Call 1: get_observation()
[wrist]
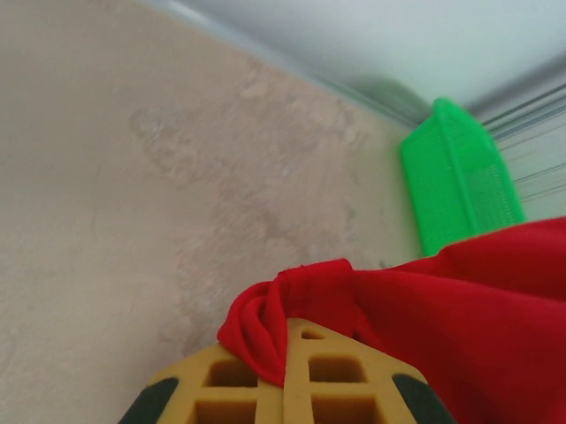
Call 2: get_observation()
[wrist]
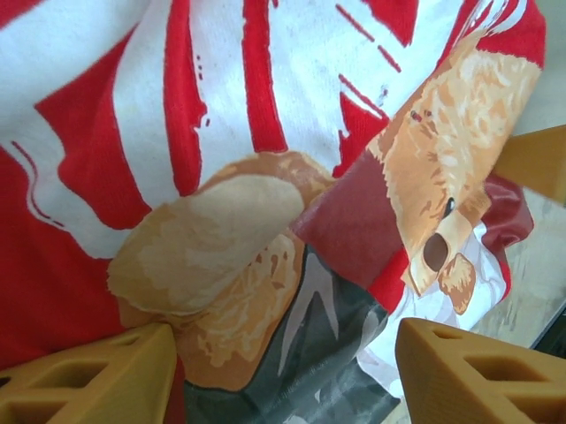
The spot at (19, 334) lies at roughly 6.9 cm from the camera.
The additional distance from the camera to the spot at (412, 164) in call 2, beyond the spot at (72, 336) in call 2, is 2.5 cm.
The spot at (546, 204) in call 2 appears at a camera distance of 28.1 cm.
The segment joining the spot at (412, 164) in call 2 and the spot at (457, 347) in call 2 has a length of 5.1 cm.
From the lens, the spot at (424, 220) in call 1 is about 54.8 cm away.
